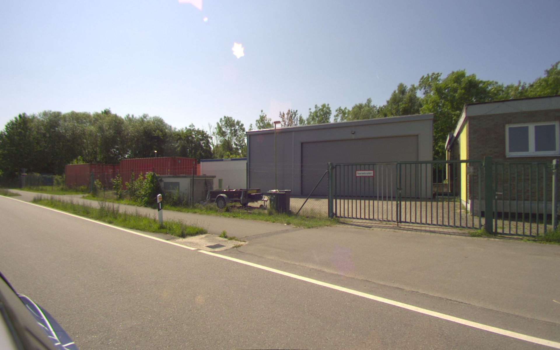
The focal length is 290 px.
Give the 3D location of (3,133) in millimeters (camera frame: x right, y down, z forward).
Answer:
(-48186, -6963, 51586)

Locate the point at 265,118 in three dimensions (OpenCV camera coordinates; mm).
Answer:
(-2061, -11484, 61612)

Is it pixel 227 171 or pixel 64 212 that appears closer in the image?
pixel 64 212

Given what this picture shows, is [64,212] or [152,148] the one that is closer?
[64,212]

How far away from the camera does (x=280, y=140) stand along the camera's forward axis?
19.9m

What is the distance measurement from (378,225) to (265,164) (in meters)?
12.2

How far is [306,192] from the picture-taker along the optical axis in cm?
1912

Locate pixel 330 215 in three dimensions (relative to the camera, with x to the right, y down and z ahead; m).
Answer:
(1.85, 1.37, 9.79)

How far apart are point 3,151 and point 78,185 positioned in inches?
1274

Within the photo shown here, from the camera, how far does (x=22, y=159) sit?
50.9 m

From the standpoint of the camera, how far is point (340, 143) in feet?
59.4

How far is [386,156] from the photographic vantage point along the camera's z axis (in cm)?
1682

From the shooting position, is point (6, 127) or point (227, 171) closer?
point (227, 171)

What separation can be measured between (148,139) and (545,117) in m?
61.4

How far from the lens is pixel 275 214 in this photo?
10856 mm

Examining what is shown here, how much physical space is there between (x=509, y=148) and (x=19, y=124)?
68.7 metres

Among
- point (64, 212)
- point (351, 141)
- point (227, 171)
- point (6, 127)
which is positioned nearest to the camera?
point (64, 212)

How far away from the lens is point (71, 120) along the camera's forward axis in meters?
62.4

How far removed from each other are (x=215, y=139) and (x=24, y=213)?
186 feet

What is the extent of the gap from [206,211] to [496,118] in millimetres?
11532

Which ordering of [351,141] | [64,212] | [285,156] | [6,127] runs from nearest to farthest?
[64,212] → [351,141] → [285,156] → [6,127]

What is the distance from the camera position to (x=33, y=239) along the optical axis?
7577 mm

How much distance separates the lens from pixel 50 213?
13.6 metres
